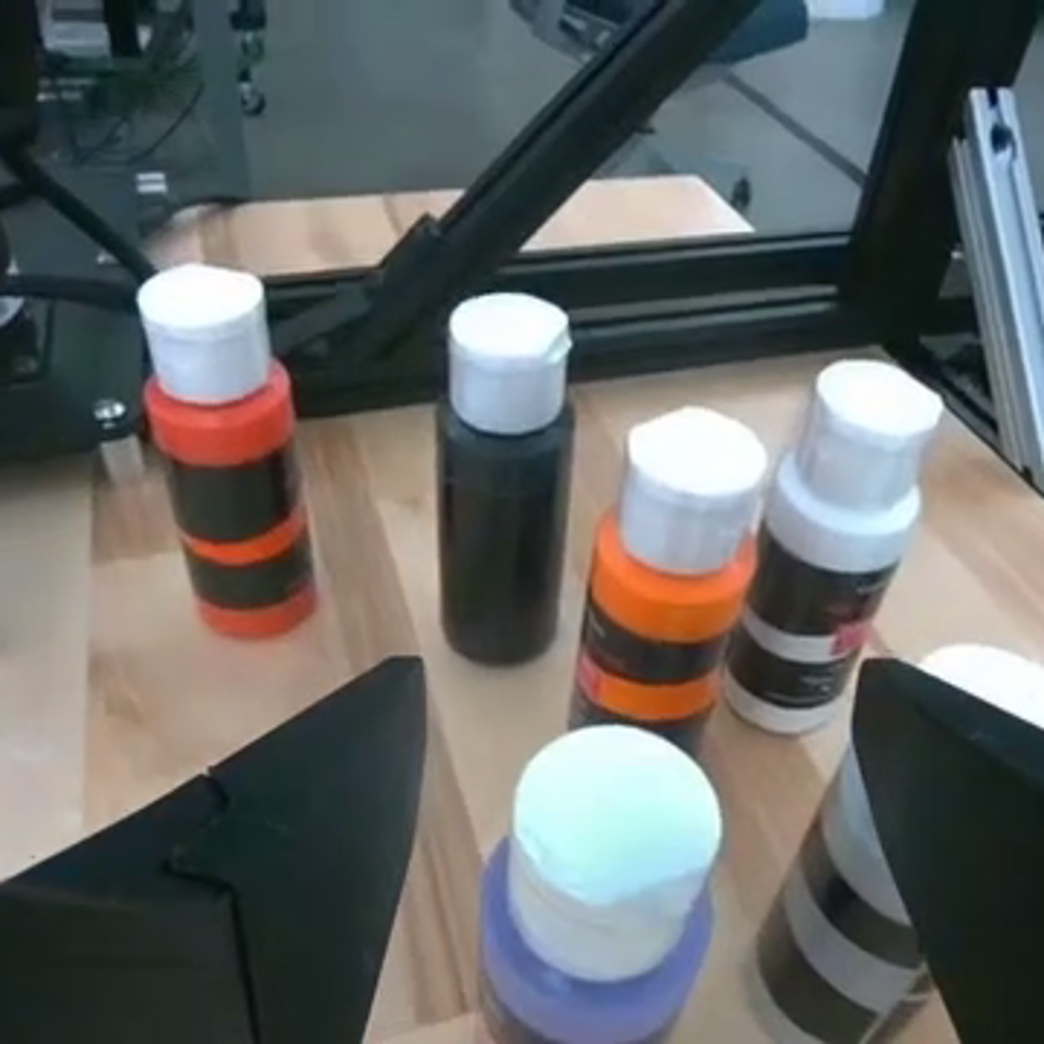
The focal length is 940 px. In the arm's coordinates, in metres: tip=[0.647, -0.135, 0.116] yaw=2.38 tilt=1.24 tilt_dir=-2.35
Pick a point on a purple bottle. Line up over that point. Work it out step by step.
Purple bottle: at (598, 883)
Where the gripper would land: (646, 796)
Offset right in the image ≈ -0.006 m
Offset up in the image ≈ -0.011 m
Image right, in the arm's axes = (cos(yaw), sin(yaw)) = (cos(2.38), sin(2.38)) = (-0.724, 0.690)
Image up, in the arm's axes = (-sin(yaw), cos(yaw)) = (-0.690, -0.724)
Move = offset right * image right + offset up * image up = -0.006 * (-0.724, 0.690) + (-0.011) * (-0.690, -0.724) = (0.012, 0.004) m
Target = tip + move = (0.647, -0.135) + (0.012, 0.004) = (0.659, -0.131) m
Distance to move = sqrt(0.012^2 + 0.004^2) = 0.013 m
Lined up already (within 0.02 m)? 0.013 < 0.02, so yes
